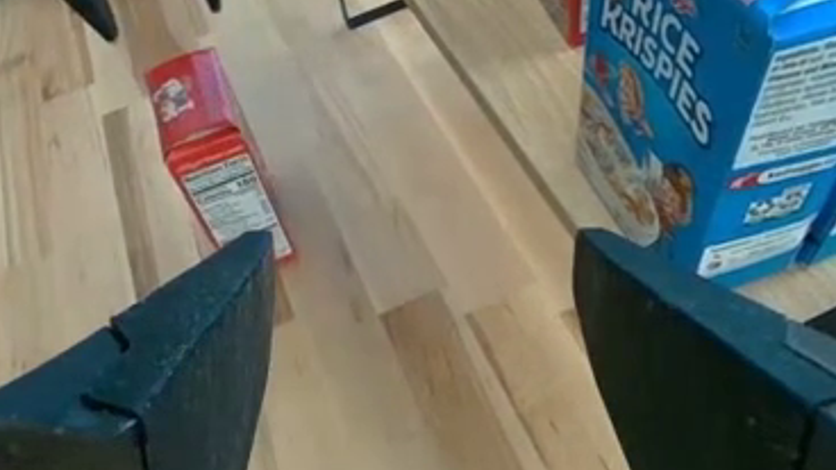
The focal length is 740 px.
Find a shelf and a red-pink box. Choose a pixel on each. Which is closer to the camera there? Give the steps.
Shelf: pixel (510, 110), depth ≈ 31.2 cm
Red-pink box: pixel (216, 150), depth ≈ 36.9 cm
Compare the depths: 31.2 < 36.9
Closer to the camera: shelf
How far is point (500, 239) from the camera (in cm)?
44.1
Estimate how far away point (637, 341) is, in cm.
8.5
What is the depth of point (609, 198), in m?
0.266
